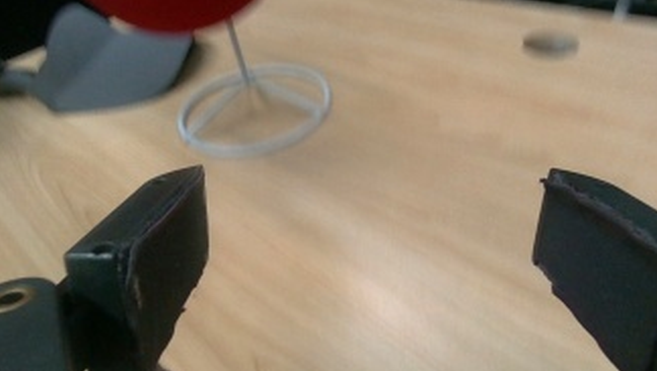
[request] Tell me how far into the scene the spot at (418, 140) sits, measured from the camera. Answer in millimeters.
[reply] approx. 333 mm
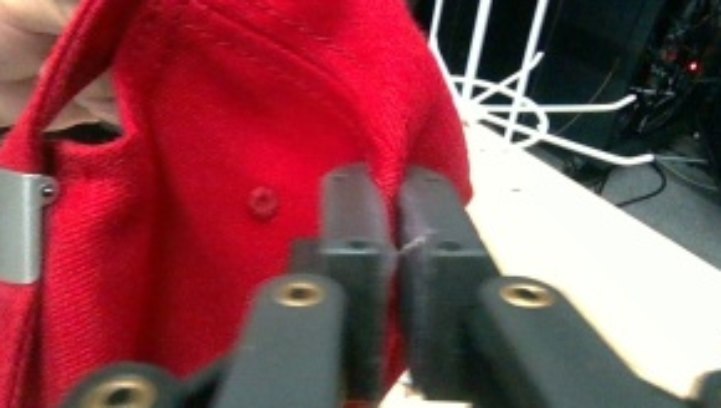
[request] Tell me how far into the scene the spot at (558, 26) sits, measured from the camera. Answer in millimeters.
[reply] approx. 1597 mm
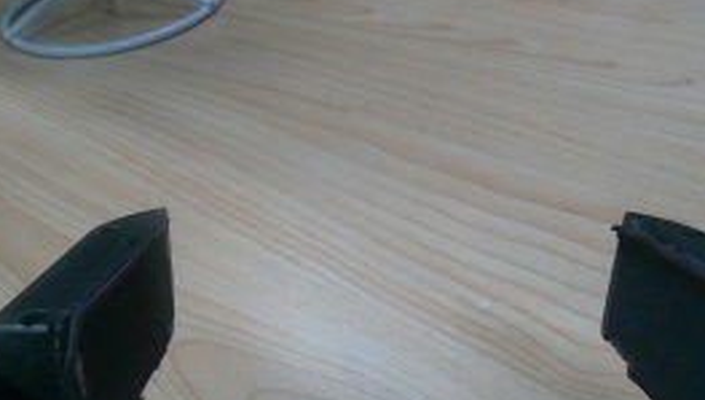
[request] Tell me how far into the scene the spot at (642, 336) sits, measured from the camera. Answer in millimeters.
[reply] approx. 90 mm
